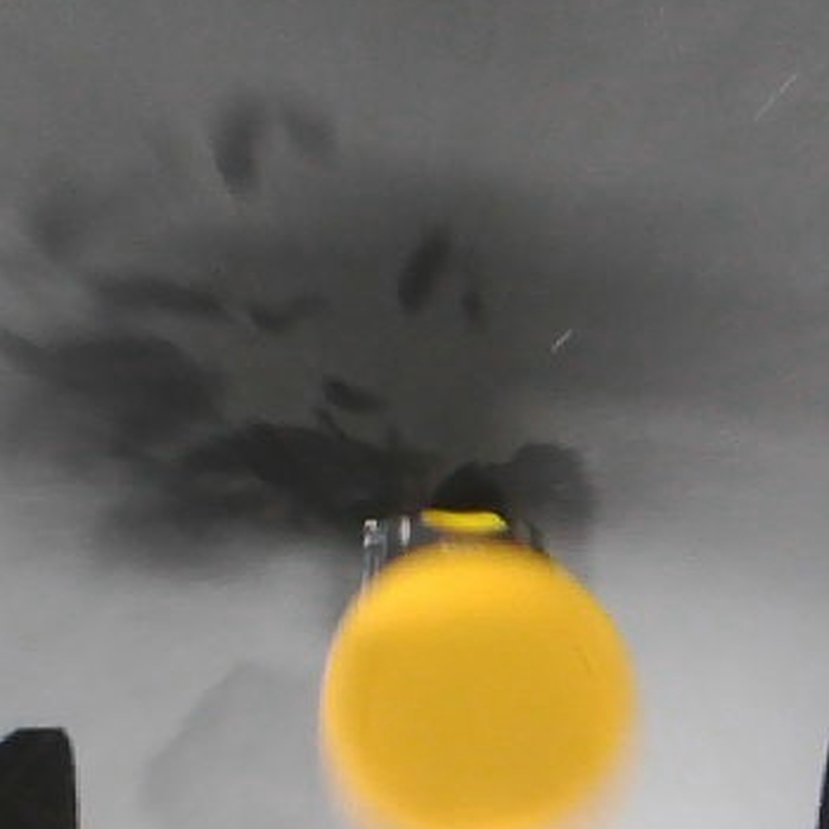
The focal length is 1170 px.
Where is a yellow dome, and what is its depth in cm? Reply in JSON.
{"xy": [479, 680], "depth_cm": 13.0}
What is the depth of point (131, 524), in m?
0.199
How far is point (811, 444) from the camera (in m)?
0.206
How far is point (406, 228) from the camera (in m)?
0.198
